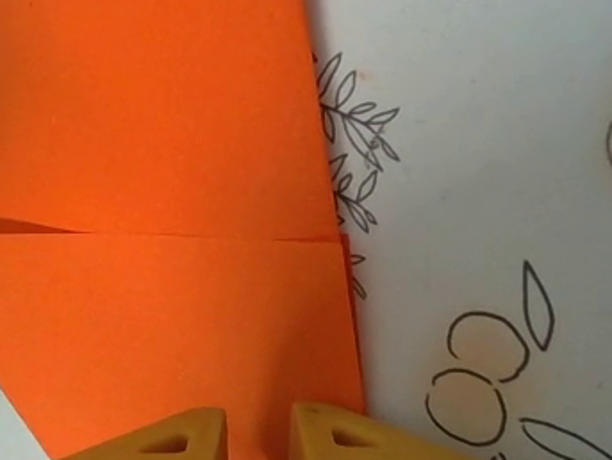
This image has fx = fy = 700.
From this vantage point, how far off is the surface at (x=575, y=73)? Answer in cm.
7.2 cm
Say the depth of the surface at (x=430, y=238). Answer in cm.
8.3 cm
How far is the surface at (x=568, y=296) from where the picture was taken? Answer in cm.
7.6 cm
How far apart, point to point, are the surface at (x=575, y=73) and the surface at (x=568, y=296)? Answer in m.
0.023 m
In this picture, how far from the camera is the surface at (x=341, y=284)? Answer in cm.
8.9 cm
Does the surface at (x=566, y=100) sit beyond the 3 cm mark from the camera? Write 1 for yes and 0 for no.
1
